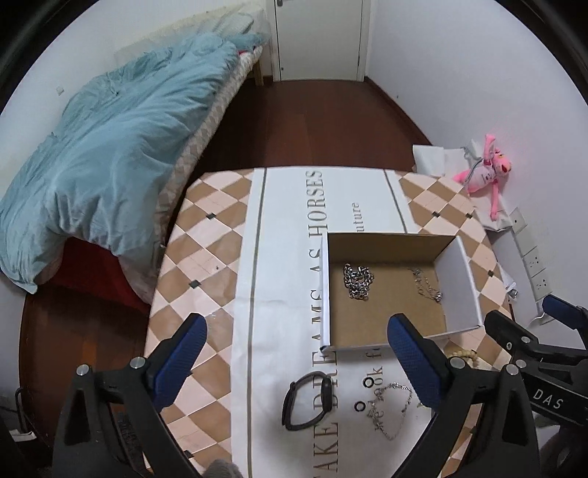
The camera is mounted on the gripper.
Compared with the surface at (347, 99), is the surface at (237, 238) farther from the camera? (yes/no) no
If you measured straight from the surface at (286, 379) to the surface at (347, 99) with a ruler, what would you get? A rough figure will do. 198 centimeters
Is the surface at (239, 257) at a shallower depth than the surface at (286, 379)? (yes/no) no
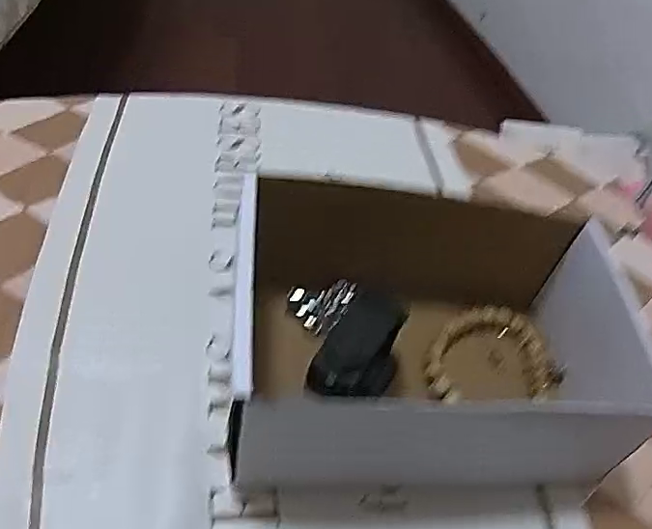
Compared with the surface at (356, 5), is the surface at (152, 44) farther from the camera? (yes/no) no
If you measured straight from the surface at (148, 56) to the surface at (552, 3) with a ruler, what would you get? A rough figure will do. 103 centimeters
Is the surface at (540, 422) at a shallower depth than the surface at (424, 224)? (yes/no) yes
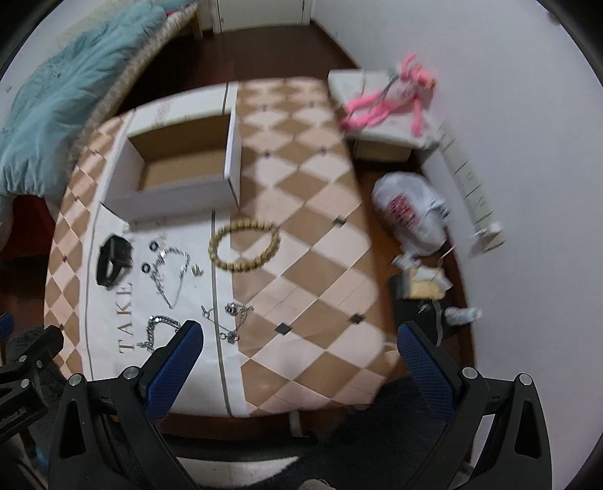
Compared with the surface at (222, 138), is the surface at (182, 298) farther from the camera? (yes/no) no
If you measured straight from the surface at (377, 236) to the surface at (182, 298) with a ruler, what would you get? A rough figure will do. 67 centimeters
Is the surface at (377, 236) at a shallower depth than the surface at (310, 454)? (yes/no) no
